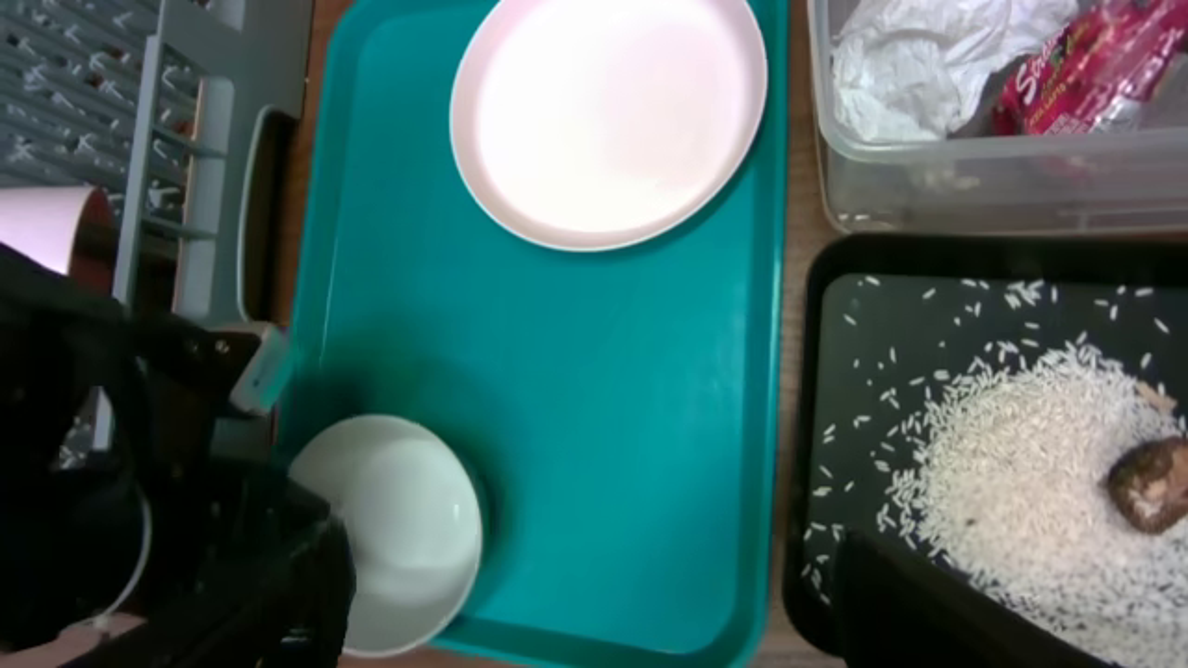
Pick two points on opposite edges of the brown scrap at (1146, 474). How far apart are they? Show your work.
Real size ≈ 3.8 cm
Edges: (1146, 442), (1146, 533)
Apparent size = 533 - 442 = 91 px
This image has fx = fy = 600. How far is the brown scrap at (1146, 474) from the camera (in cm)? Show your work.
Depth = focal length * real size / apparent size = 600 * 3.8 / 91 = 25.1 cm
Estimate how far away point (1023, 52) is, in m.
0.275
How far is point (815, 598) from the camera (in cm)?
29.2
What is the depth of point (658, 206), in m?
0.337
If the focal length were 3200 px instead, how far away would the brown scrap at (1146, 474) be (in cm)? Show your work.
Depth = focal length * real size / apparent size = 3200 * 3.8 / 91 = 133.6 cm
